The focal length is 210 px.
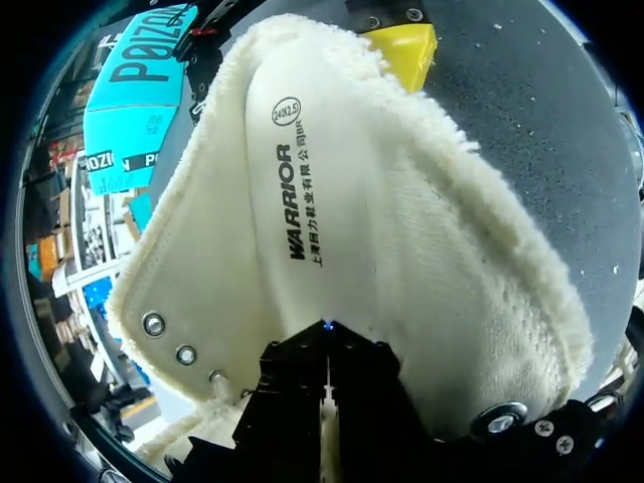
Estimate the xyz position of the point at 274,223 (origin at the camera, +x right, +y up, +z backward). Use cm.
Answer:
(-2.5, 1.1, -9.8)

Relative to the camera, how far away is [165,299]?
6.5 cm

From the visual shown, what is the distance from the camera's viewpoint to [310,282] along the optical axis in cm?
9.9

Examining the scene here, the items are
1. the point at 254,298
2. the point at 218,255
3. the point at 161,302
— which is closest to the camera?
the point at 161,302

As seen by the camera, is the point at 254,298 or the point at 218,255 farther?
the point at 254,298

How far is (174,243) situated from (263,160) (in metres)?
0.054

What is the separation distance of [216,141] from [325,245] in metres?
0.066

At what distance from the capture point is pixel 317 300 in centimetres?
10.1

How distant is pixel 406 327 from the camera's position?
7.6 centimetres

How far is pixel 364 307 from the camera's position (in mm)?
89

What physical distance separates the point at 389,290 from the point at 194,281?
0.267 ft

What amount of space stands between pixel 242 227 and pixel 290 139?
0.048 meters

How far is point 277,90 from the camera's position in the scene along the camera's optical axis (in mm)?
73

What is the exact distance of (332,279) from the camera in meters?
0.093

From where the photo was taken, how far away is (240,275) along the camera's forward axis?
0.101 meters

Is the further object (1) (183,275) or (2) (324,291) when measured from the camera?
(2) (324,291)

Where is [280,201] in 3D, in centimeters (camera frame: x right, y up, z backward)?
(-2.1, 2.1, -9.3)

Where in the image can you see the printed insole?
(302, 191)
